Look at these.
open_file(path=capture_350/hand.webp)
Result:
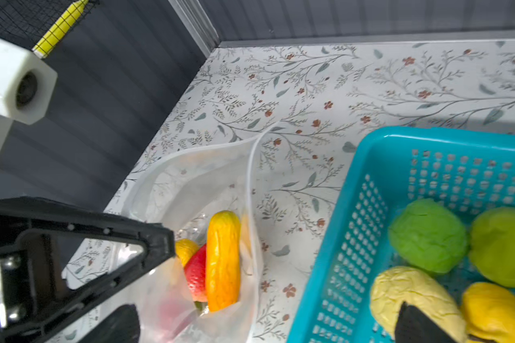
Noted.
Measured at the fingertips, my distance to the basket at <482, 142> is 25.6 centimetres.
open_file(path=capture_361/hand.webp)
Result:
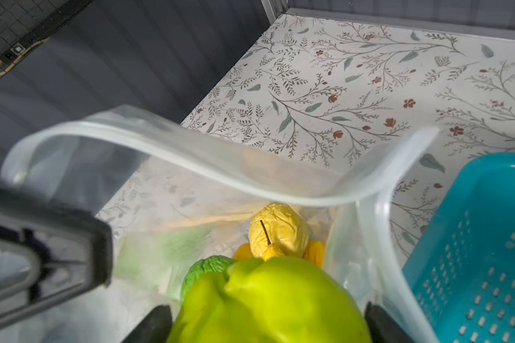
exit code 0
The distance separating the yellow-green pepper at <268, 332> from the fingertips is 2.3 centimetres.
